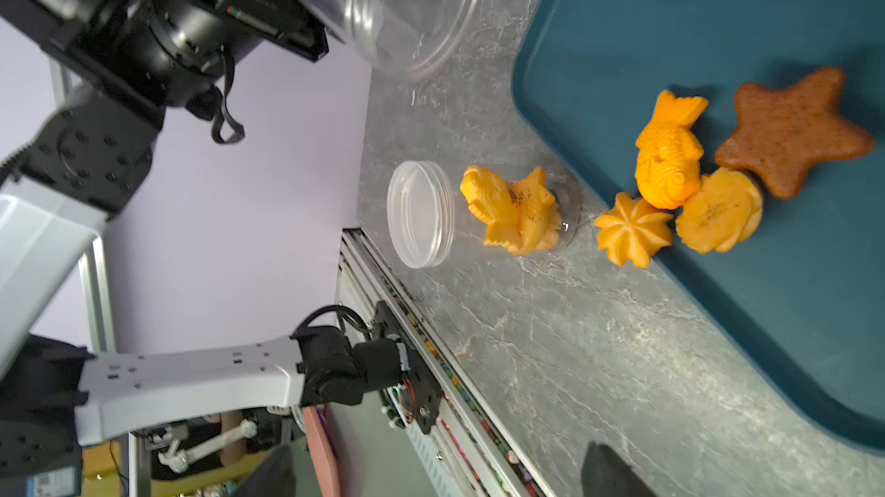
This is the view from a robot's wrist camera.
How much should the end effector move right or left, up or down, and forward or back to get to the brown star at 792,133, in inches? Use a full sentence.
=> Along the gripper's own axes, the brown star at 792,133 is offset from the fingertips by 5.9 inches to the right, 2.1 inches up and 4.3 inches forward.
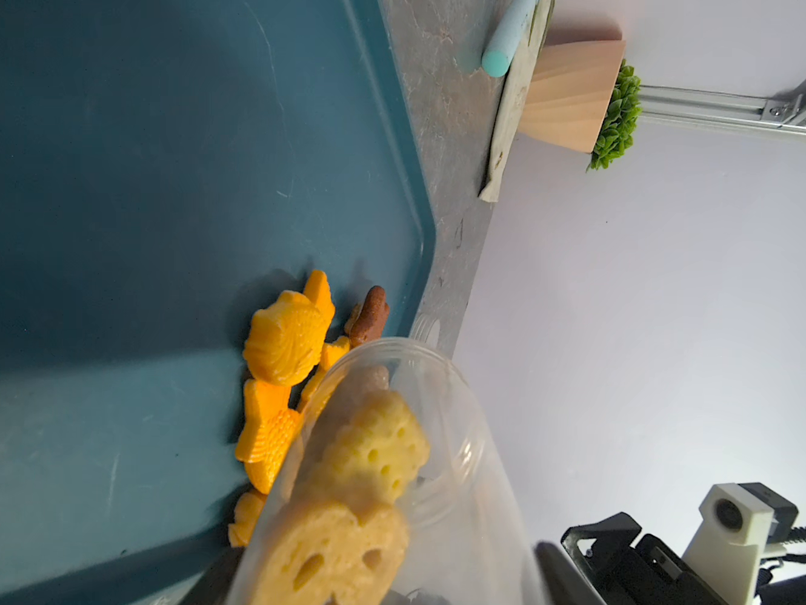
How much should the end effector move right or left, up or down, and forward or back to get to the blue tray at 84,159, in inches? Use a full sentence.
=> Along the gripper's own axes, the blue tray at 84,159 is offset from the fingertips by 2.5 inches to the left, 3.2 inches up and 1.3 inches forward.
